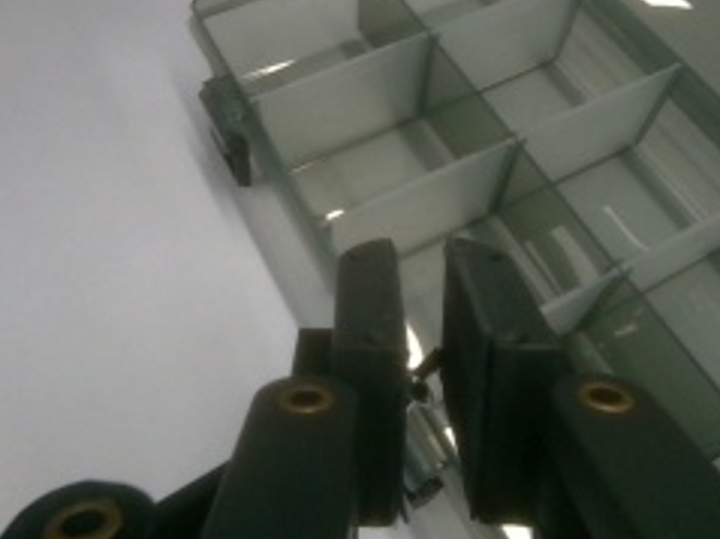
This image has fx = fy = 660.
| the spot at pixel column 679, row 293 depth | 8.3 inches |
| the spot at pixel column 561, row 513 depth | 2.7 inches |
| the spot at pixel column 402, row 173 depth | 9.0 inches |
